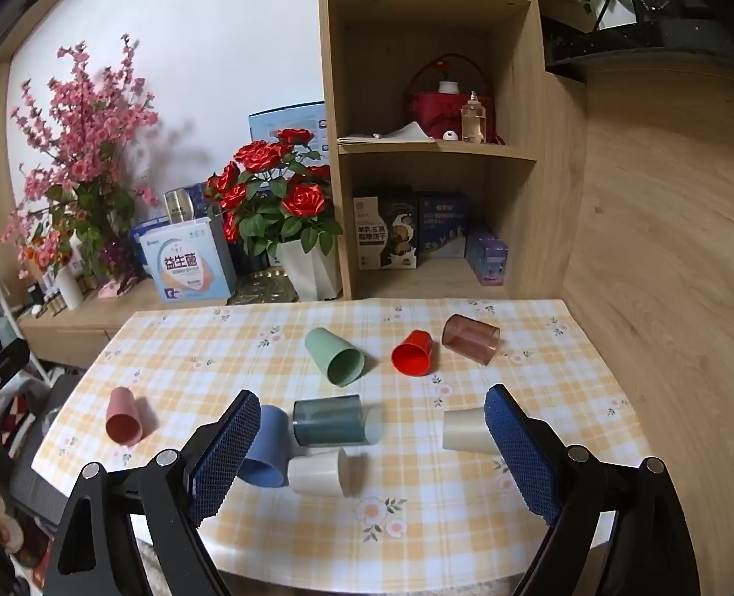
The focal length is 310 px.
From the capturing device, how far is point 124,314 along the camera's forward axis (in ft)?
2.714

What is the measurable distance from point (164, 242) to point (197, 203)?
157 mm

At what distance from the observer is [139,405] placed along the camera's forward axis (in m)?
0.456

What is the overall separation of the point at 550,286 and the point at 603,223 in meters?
0.235

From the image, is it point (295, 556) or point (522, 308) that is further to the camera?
point (522, 308)

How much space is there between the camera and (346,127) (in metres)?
0.655

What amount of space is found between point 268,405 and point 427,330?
1.165 feet

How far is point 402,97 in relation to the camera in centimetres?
74.8

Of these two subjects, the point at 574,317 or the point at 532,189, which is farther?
the point at 574,317

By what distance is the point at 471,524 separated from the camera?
28.2cm

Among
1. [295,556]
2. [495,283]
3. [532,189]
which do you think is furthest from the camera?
[495,283]

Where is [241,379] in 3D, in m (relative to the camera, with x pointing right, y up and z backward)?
(-0.236, -0.150, -0.526)

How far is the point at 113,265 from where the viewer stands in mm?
953

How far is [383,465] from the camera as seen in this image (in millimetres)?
372

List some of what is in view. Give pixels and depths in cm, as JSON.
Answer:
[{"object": "white cup", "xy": [318, 472], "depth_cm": 30.8}, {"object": "counter", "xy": [474, 539], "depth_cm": 26.4}]

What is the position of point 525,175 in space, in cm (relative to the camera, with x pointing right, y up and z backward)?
(36.0, 28.4, -59.5)

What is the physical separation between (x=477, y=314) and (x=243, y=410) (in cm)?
63.3

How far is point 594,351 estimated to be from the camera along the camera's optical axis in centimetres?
51.7
